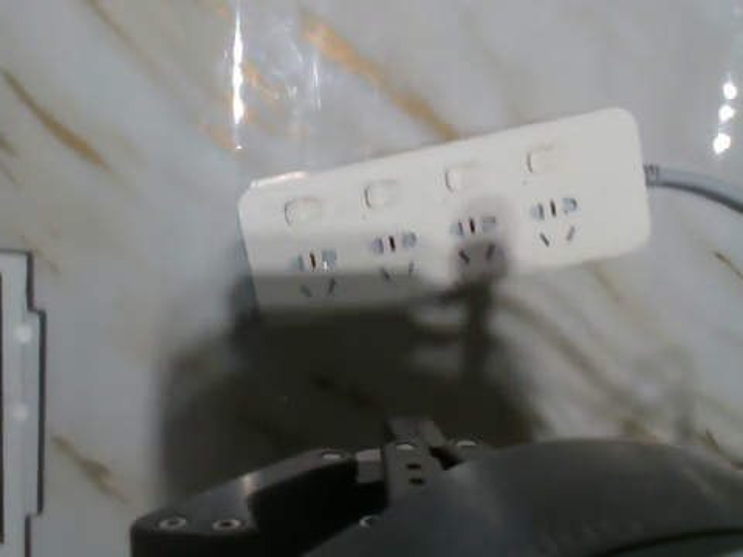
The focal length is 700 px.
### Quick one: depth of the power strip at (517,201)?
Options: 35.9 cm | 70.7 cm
35.9 cm

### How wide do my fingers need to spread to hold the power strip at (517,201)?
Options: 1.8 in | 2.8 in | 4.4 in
2.8 in

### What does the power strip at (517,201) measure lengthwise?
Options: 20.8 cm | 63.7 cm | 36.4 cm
20.8 cm

